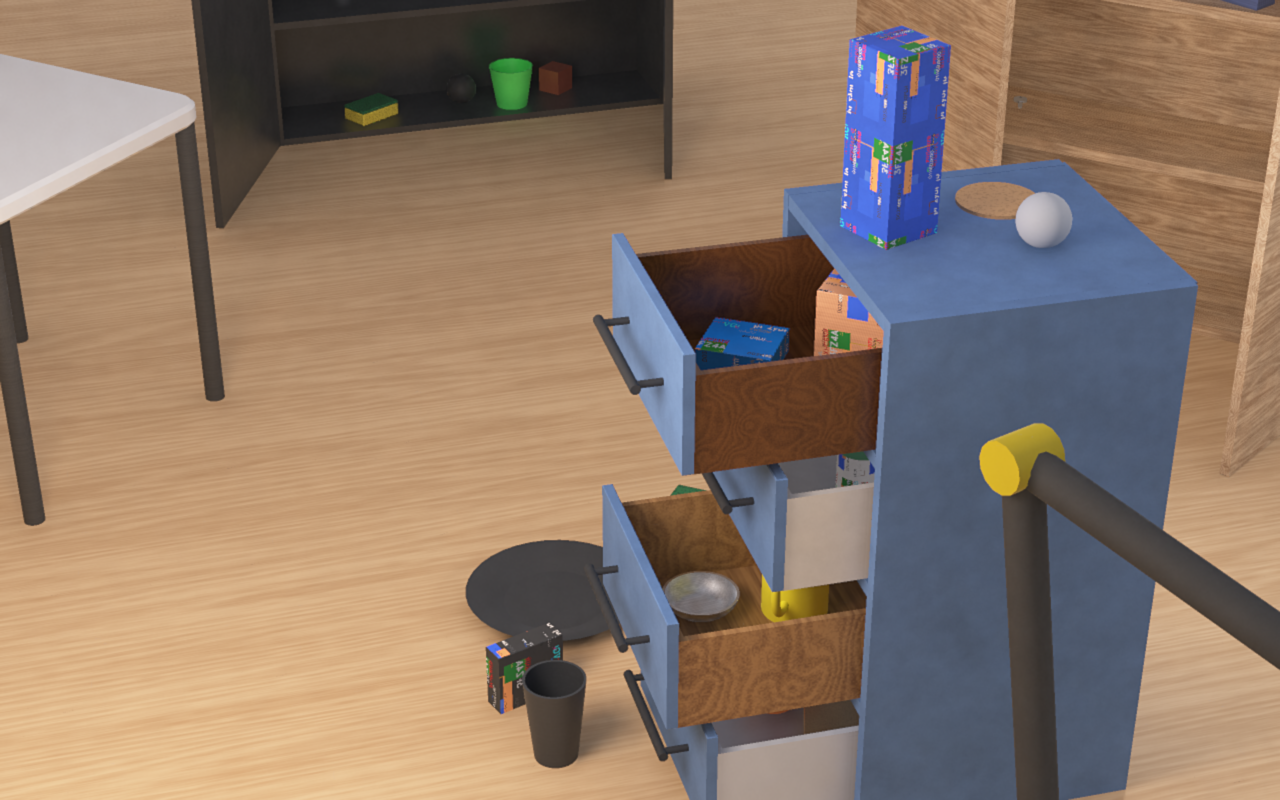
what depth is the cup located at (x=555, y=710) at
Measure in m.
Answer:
about 2.32 m
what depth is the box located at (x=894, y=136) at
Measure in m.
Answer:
about 2.05 m
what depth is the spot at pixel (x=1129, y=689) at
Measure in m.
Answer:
about 2.27 m
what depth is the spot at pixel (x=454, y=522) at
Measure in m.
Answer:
about 2.82 m
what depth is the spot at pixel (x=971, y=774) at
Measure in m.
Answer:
about 2.27 m
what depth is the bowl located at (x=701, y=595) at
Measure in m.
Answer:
about 2.36 m
